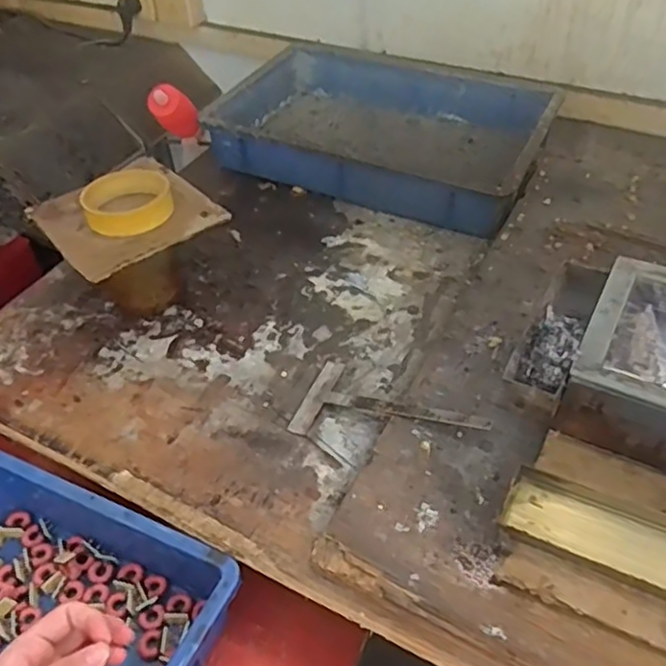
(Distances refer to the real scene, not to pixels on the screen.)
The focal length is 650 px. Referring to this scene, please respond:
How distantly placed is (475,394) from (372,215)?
1.094 feet

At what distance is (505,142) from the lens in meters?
0.94

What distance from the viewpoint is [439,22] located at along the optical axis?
3.307 ft

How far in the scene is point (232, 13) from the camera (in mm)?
1193

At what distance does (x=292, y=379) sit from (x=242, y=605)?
212 mm

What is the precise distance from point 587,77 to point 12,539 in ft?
3.09

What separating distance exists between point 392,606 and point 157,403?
0.984 feet

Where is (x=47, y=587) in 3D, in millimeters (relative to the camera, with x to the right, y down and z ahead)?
(-253, 226, 573)

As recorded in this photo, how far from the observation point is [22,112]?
1.08m

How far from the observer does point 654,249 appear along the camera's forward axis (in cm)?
72.9

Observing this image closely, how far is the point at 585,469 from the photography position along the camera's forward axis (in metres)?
0.53

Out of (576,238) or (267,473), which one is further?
(576,238)

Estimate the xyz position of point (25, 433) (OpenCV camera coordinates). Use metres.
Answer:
(-0.289, 0.094, 0.608)

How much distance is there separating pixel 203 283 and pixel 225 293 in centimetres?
3.1

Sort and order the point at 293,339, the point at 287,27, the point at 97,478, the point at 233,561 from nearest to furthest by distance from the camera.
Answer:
the point at 233,561 < the point at 97,478 < the point at 293,339 < the point at 287,27

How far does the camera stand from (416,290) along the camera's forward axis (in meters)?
0.73

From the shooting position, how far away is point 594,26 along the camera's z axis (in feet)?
2.96

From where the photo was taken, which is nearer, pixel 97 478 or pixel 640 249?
pixel 97 478

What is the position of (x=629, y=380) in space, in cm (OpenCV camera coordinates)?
(22.4, 3.6, 48.8)

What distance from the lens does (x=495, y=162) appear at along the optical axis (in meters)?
0.93

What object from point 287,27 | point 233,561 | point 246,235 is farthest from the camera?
point 287,27

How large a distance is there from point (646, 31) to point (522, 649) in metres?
0.81

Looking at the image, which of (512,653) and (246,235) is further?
(246,235)
